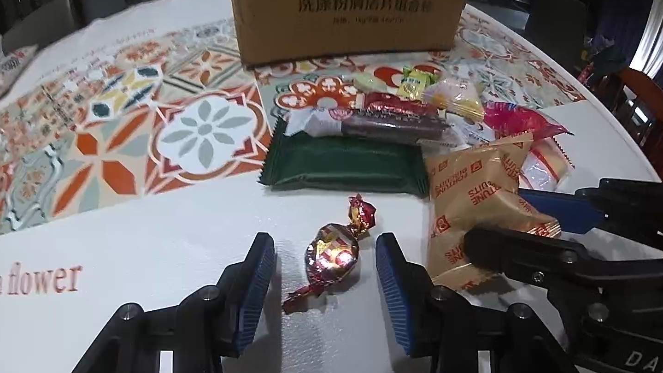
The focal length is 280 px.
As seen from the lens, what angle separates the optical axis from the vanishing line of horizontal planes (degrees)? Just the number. 53
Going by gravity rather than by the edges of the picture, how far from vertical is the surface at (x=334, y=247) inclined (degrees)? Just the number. 78
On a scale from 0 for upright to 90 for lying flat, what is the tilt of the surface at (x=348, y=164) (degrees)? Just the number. 81
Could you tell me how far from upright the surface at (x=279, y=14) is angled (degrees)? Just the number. 1
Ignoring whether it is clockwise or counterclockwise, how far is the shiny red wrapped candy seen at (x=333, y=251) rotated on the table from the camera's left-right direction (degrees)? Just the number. 55
